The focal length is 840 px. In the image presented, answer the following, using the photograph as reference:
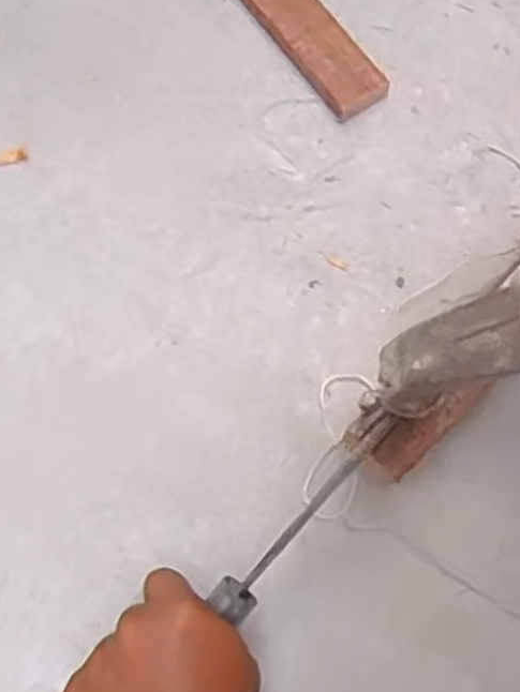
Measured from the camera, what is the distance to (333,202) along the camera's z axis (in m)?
0.52

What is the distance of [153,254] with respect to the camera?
1.690 feet

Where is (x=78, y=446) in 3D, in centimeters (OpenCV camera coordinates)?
(-10.1, 5.6, 48.6)

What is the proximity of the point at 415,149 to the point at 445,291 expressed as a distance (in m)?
0.09

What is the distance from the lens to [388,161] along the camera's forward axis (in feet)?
1.71

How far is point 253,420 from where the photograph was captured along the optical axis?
19.31 inches

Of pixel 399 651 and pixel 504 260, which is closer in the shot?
pixel 399 651

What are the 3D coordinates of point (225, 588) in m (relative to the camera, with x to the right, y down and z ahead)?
(-0.016, 0.117, 0.413)

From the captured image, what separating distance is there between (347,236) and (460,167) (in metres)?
0.09

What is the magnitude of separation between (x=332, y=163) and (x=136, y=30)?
16.3 cm

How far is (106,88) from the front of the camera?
1.800 ft

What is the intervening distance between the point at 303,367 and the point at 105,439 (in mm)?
120

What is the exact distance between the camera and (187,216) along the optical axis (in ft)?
1.71

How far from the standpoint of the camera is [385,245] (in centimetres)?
51.0

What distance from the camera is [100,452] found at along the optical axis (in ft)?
1.59

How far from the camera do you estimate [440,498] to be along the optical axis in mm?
463

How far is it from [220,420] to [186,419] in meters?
0.02

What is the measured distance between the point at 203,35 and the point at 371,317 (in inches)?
8.79

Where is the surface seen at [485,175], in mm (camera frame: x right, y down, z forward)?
(141, -107, 516)
